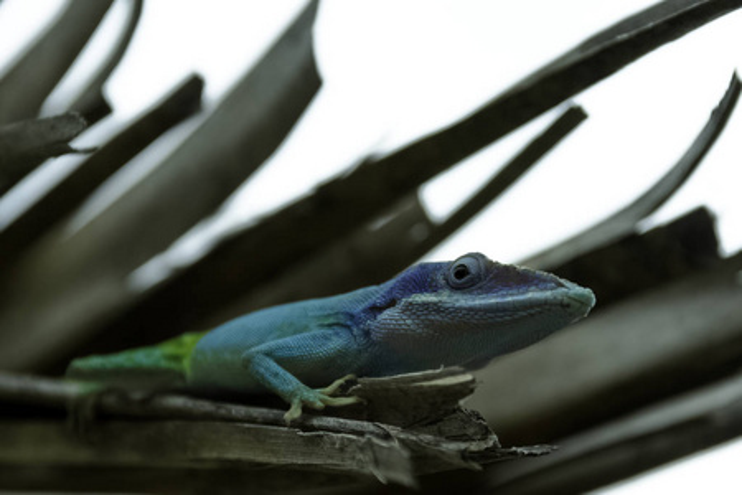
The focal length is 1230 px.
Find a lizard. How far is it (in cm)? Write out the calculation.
Position in the image: (358, 337)
Endpoints: (71, 377), (591, 292)
Size in the image = sqrt((591 - 71)**2 + (377 - 292)**2) = 527 px
Real size ~ 8.0 cm
Distance = focal length * real size / size in the image = 1230 * 8.0 / 527 = 18.7 cm
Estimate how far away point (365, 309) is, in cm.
19.7
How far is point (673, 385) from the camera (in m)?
0.24
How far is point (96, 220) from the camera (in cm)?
25.7
